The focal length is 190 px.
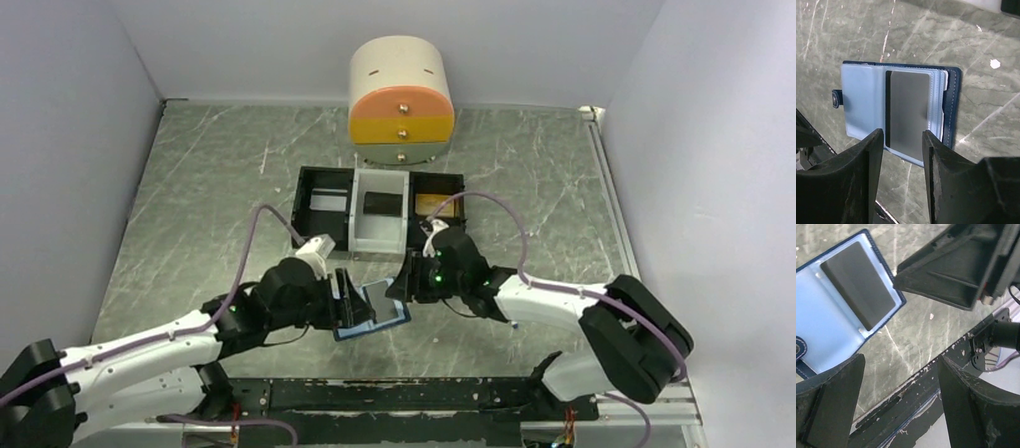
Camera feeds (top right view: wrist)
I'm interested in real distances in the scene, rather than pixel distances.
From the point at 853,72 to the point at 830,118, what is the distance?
131mm

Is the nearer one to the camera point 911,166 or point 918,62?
point 918,62

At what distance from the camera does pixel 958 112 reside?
16.1cm

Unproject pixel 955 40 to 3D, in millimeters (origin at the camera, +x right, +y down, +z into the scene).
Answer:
(39, -59, 152)

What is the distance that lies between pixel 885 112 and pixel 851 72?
66mm

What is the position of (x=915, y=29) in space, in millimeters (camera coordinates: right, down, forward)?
(7, -78, 174)

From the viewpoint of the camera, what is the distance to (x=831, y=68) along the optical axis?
281mm

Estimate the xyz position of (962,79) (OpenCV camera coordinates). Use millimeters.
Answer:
(46, -27, 154)

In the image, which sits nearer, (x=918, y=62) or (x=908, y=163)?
(x=918, y=62)

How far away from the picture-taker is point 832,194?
0.054m

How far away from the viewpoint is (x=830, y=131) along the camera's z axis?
1.054ft

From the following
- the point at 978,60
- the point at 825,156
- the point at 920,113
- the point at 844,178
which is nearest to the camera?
the point at 844,178

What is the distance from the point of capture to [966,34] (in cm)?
14.5

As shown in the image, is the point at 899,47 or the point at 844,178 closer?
the point at 844,178

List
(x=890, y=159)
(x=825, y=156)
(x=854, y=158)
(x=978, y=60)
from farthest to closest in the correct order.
(x=825, y=156)
(x=890, y=159)
(x=978, y=60)
(x=854, y=158)

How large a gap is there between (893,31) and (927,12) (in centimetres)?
4.3

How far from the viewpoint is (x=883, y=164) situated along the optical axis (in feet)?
0.794

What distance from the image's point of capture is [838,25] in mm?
252

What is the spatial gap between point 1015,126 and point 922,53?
0.100m

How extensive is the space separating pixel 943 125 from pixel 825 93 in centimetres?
22.5

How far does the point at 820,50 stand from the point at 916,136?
22.1cm

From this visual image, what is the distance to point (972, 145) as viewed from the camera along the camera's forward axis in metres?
0.159

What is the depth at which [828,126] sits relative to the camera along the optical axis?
322 mm
